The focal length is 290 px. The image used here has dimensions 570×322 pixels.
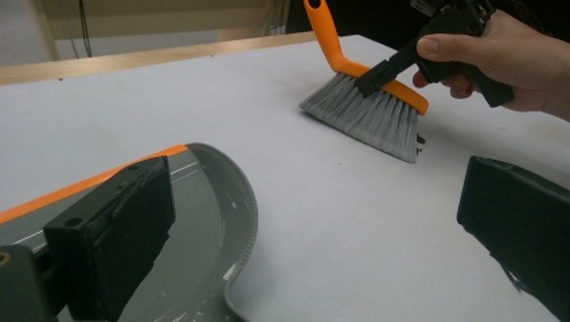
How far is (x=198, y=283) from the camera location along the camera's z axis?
0.172m

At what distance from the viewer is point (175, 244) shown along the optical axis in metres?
0.190

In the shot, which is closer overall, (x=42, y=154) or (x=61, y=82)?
(x=42, y=154)

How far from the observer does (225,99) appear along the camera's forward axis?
352mm

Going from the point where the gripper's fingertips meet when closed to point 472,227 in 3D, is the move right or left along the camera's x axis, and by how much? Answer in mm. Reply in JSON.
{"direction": "right", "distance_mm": 47}

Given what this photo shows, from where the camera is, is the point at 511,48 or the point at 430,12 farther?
the point at 430,12

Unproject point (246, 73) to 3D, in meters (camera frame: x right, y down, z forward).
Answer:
(-0.056, -0.129, 0.425)

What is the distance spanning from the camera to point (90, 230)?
0.056m

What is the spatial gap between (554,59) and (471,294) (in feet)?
0.695

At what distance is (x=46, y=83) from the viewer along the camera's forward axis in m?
0.321

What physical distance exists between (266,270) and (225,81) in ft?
0.920

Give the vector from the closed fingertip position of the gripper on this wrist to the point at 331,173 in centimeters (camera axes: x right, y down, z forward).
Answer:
(3.4, 1.0, 16.4)

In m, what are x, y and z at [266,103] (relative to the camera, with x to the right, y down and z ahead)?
(-0.023, -0.071, 0.361)

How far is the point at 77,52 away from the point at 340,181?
1506 millimetres

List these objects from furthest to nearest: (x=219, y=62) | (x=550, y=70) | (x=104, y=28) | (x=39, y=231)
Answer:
(x=104, y=28), (x=219, y=62), (x=550, y=70), (x=39, y=231)

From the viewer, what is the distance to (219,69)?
1.383 feet

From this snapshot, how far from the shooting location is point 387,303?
0.183 m

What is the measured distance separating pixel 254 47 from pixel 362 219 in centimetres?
45.3

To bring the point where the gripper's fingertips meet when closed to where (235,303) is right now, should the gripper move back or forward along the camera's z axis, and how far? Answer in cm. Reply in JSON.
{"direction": "forward", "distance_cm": 5.8}

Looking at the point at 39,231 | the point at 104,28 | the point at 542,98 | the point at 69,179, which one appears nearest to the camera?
the point at 39,231

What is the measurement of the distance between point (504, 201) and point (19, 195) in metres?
0.274

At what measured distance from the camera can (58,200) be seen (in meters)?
0.200

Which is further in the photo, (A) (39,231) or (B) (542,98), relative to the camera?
(B) (542,98)

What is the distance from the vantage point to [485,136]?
38.5 centimetres

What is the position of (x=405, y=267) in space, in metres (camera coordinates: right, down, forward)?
(0.085, 0.076, 0.207)

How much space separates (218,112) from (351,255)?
0.697 feet

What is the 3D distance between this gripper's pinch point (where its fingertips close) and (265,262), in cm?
10.7
